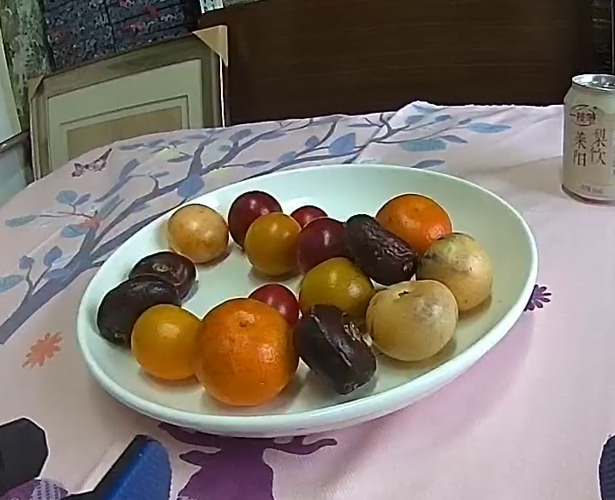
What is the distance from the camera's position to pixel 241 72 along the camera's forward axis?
4.010 feet

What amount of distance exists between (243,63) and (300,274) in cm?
102.5

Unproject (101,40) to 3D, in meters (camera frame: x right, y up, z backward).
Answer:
(-0.611, 0.606, -1.406)

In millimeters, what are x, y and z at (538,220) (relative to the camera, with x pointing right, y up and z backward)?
(160, 22, -352)

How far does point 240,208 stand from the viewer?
1.176ft

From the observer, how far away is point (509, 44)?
1.017 m

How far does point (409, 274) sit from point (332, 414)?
0.307 feet

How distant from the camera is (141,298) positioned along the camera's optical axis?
267 millimetres

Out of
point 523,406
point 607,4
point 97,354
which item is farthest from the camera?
point 607,4

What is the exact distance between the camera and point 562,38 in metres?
0.972

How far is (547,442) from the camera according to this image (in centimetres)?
19.3

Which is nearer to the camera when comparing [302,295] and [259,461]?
[259,461]

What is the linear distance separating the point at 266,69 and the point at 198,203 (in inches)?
35.45

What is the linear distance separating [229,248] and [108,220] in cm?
16.9

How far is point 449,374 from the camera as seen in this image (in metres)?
0.194

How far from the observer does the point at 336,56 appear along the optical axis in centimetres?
114.8

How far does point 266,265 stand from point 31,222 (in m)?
0.342

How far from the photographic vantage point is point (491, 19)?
3.313 feet

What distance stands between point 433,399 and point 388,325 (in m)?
0.039

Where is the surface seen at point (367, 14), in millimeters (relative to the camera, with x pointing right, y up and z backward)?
(116, 516, -1095)

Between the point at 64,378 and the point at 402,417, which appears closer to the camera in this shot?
the point at 402,417

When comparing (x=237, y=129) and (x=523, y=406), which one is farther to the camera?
(x=237, y=129)

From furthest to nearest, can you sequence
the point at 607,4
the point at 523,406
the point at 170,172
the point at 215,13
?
the point at 215,13, the point at 607,4, the point at 170,172, the point at 523,406
